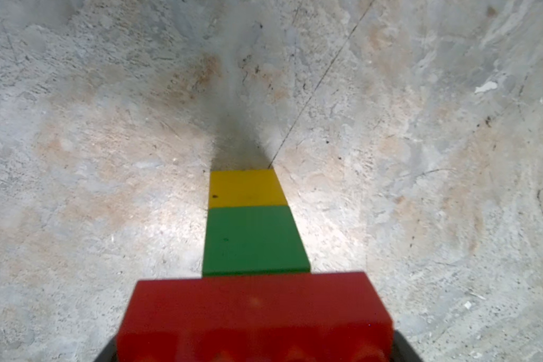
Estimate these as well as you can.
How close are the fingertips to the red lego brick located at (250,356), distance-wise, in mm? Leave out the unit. 15
